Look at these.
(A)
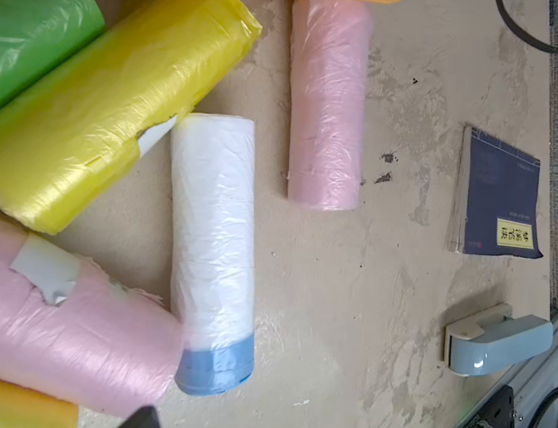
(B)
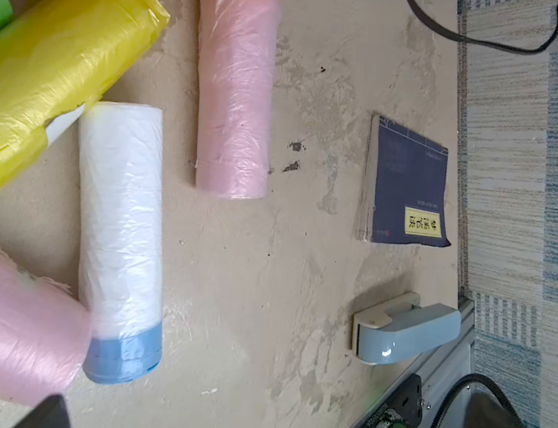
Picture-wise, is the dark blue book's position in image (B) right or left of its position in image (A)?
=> left
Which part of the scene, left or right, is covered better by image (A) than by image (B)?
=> left
